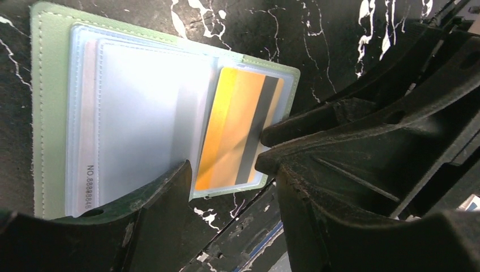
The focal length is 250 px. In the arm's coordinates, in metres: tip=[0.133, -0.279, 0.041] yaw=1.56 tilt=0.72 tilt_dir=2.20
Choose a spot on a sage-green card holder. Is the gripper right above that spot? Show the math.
Sage-green card holder: at (51, 113)
Spot straight below the gripper: (215, 153)
Error right in the image: about -0.079 m
Error up in the image: about 0.044 m
Image right, in the arm's axes = (cos(yaw), sin(yaw)) = (cos(1.56), sin(1.56)) = (0.011, 1.000)
Image up, in the arm's axes = (-sin(yaw), cos(yaw)) = (-1.000, 0.011)
Move = error right * image right + error up * image up = -0.079 * (0.011, 1.000) + 0.044 * (-1.000, 0.011) = (-0.045, -0.079) m
Target = tip + move = (0.133, -0.279) + (-0.045, -0.079) = (0.088, -0.358) m
Distance to move = sqrt((-0.045)^2 + (-0.079)^2) = 0.091 m
Lined up (within 0.02 m)? 0.091 >= 0.02, so no
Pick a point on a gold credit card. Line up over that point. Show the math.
Gold credit card: at (235, 127)
Spot straight below the gripper: (215, 153)
Error right in the image: about 0.017 m
Error up in the image: about 0.014 m
Image right, in the arm's axes = (cos(yaw), sin(yaw)) = (cos(1.56), sin(1.56)) = (0.011, 1.000)
Image up, in the arm's axes = (-sin(yaw), cos(yaw)) = (-1.000, 0.011)
Move = error right * image right + error up * image up = 0.017 * (0.011, 1.000) + 0.014 * (-1.000, 0.011) = (-0.014, 0.017) m
Target = tip + move = (0.133, -0.279) + (-0.014, 0.017) = (0.119, -0.262) m
Distance to move = sqrt((-0.014)^2 + 0.017^2) = 0.022 m
Lined up before moving (within 0.02 m)? 0.022 >= 0.02, so no
